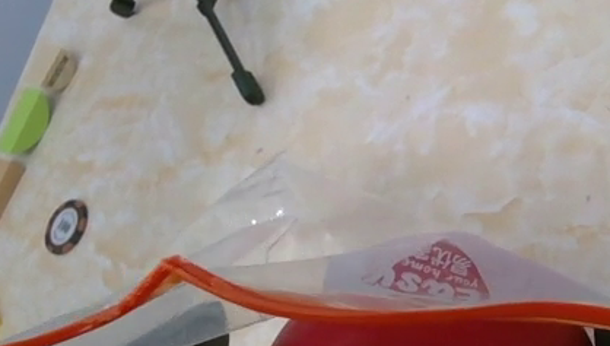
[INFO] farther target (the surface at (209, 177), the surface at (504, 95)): surface at (209, 177)
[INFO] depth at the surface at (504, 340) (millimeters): 116
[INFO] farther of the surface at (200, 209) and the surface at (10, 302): surface at (10, 302)
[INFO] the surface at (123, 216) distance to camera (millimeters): 439
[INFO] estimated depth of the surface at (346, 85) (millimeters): 367
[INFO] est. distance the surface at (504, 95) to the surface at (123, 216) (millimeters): 263
